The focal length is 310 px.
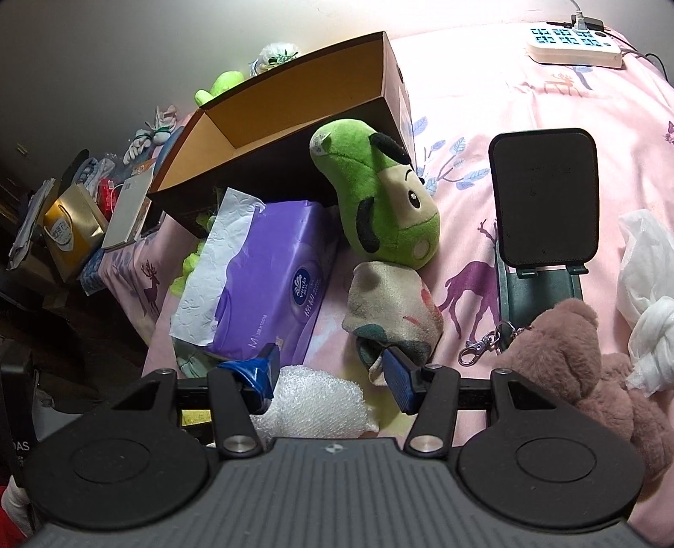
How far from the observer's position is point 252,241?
276 mm

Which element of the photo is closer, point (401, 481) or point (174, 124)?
point (401, 481)

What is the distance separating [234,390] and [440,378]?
0.058 m

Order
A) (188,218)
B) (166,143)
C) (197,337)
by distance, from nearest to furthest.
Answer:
(197,337) < (188,218) < (166,143)

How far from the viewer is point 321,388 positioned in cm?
20.7

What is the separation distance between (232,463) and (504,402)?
64 millimetres

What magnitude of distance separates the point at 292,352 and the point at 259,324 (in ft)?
0.132

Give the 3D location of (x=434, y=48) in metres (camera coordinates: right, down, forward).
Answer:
(0.180, -0.415, 0.460)

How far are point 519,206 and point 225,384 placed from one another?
17.8 cm

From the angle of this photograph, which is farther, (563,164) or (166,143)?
(166,143)

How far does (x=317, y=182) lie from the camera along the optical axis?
31.4cm

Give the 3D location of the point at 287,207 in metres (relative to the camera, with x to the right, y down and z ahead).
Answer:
(-0.045, -0.060, 0.283)

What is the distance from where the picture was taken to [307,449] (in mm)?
55

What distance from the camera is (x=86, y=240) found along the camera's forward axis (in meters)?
0.688

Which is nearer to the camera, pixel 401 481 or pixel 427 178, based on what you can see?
pixel 401 481

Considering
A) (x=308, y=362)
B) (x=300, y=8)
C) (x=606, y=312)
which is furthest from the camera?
(x=300, y=8)

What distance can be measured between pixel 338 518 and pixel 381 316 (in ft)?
0.571

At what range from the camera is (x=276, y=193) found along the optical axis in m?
0.327

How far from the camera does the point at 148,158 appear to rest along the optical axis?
2.547 feet

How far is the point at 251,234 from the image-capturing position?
279 mm

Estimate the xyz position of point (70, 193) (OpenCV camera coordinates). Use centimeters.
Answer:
(-76.4, -22.9, 65.2)

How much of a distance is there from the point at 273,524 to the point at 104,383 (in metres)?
2.320

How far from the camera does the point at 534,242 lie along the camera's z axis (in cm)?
17.0
